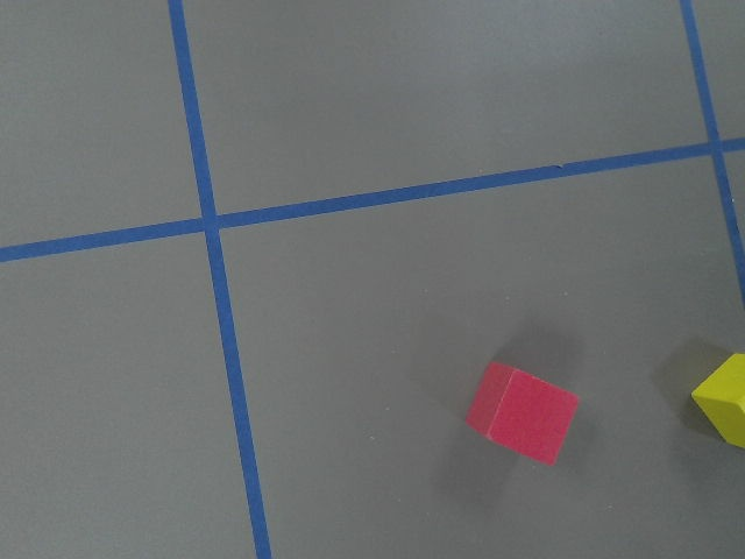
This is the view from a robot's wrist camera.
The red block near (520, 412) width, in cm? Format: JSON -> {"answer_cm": 6.6}
